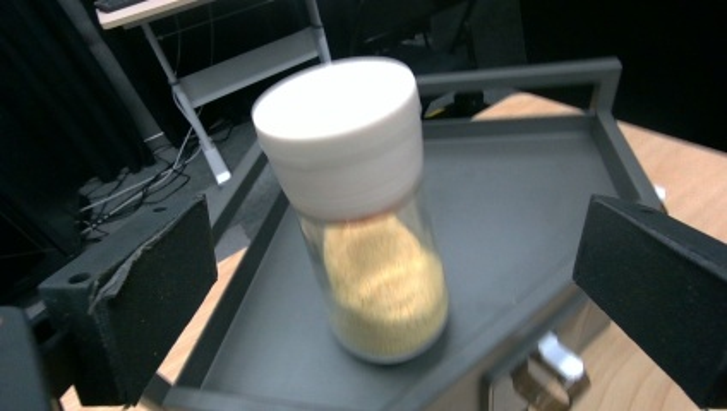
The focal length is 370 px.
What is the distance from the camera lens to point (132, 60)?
5.896 feet

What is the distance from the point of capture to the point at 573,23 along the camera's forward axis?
103.9 centimetres

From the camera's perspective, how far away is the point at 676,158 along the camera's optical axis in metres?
0.392

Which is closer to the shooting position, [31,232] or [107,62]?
[31,232]

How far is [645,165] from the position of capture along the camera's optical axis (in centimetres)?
39.3

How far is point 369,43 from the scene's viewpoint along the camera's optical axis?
122.8 cm

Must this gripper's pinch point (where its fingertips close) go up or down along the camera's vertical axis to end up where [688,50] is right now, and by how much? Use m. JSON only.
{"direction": "up", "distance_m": 0.345}

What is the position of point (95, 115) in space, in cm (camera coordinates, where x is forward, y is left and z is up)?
(179.1, 130.4, 43.9)

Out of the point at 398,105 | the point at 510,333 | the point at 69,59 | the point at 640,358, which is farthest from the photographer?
the point at 69,59

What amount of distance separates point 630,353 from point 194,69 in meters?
2.153

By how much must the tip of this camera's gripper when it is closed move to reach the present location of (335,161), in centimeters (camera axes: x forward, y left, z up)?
(1.6, 2.0, 1.7)

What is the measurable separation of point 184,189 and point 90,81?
0.679 metres

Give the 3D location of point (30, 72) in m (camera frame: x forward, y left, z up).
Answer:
(1.603, 1.447, 0.578)

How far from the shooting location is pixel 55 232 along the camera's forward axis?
1457mm

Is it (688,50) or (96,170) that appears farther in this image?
(96,170)

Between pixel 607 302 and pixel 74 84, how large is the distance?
2.210m

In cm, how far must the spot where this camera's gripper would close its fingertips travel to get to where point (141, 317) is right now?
7.0

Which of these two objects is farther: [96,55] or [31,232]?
[96,55]

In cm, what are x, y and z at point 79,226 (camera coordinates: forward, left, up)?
(170.2, 131.1, -9.7)

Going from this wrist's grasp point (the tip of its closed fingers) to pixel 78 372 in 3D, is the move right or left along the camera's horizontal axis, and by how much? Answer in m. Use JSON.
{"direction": "left", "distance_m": 0.053}

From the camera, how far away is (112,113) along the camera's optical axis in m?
1.866

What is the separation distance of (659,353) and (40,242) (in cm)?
182.7

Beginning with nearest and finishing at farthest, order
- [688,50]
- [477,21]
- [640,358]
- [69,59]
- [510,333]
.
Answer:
1. [510,333]
2. [640,358]
3. [688,50]
4. [477,21]
5. [69,59]

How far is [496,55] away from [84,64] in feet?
5.978

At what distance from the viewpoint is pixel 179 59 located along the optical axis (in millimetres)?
1880

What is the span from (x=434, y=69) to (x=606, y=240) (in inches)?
48.08

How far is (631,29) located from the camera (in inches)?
35.41
